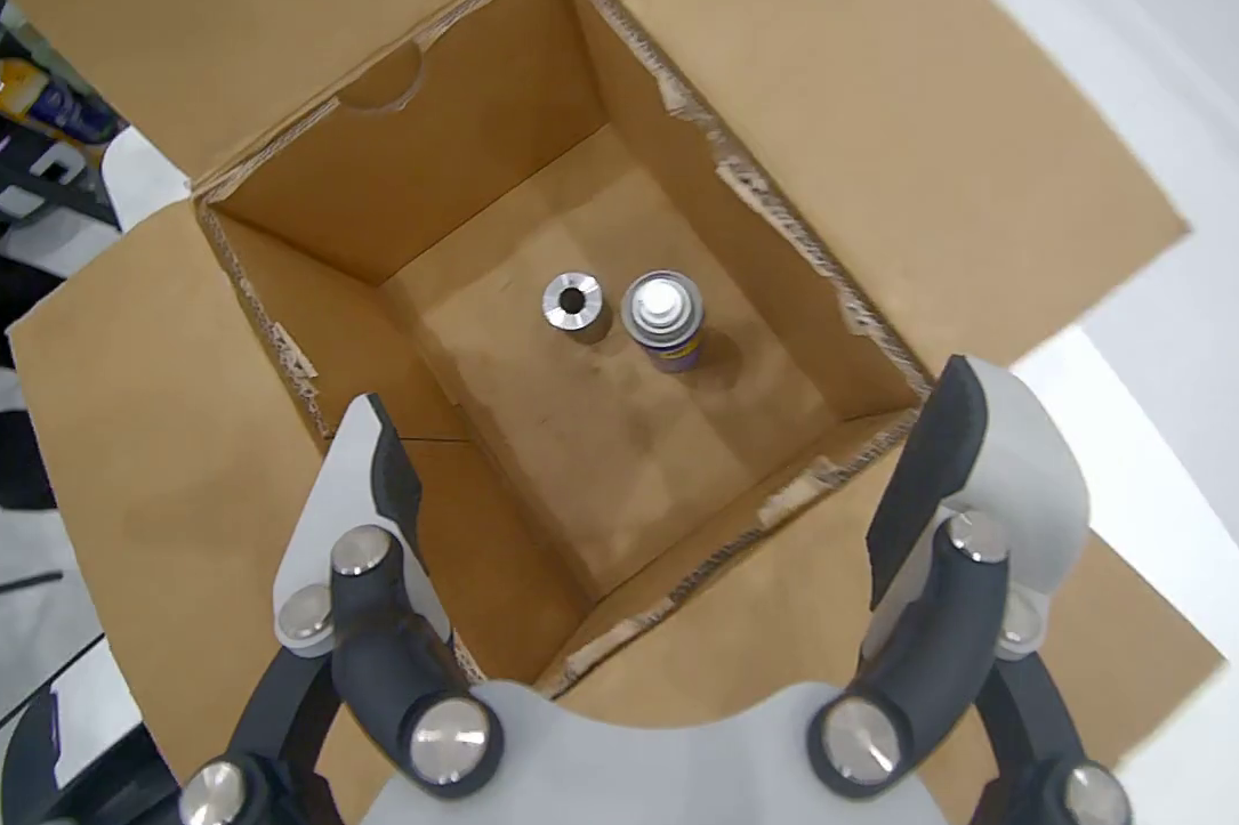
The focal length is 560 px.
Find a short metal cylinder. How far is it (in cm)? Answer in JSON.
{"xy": [573, 304], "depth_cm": 36.7}
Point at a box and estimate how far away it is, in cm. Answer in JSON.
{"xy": [416, 103], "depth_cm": 30.6}
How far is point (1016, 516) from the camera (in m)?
0.08
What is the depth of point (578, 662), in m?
0.22
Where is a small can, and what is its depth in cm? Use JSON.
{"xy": [659, 304], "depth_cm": 29.3}
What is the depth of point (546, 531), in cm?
37.4
